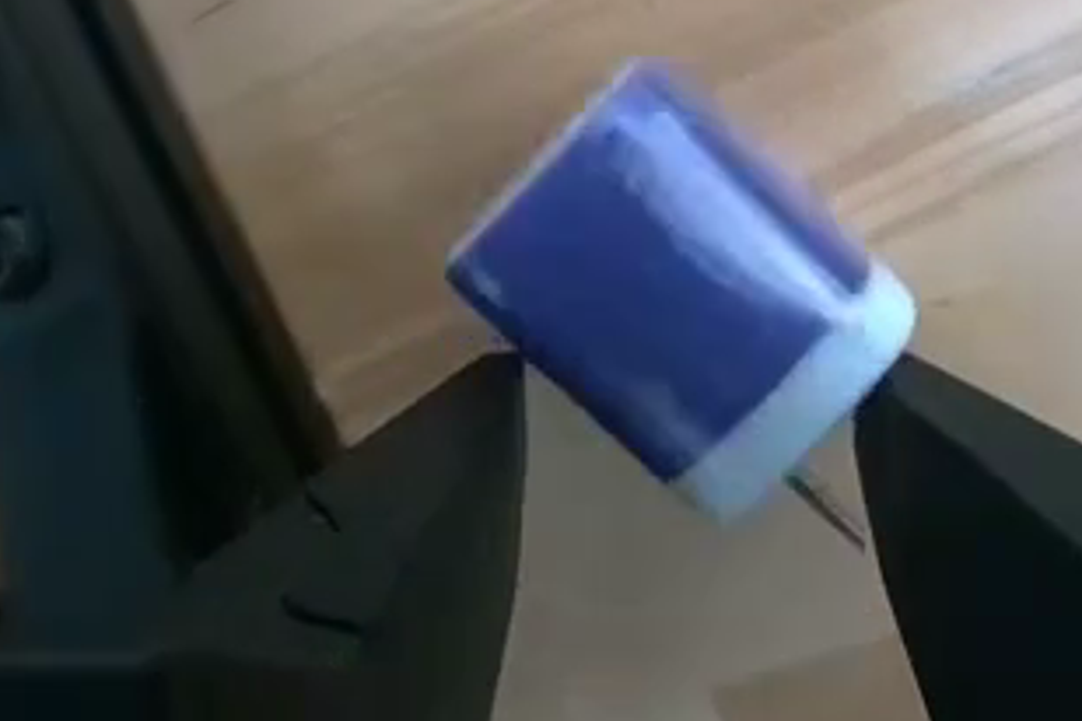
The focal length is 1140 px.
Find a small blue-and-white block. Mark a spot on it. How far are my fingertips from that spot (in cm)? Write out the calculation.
Where the fingertips would meet: at (700, 393), depth ≈ 11.0 cm
Small blue-and-white block: at (674, 285), depth ≈ 9.0 cm
Forward = object depth - fingertip depth = 9.0 - 11.0 = -2.0 cm
Right of the fingertips ≈ -0.4 cm
Down from the fingertips ≈ -1.2 cm
Total distance = √(forward² + right² + down²) = √((-2.0)² + (-0.4)² + (-1.2)²) = 2.4 cm
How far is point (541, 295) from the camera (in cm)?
9.1
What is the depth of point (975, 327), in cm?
12.0
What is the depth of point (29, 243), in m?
0.108
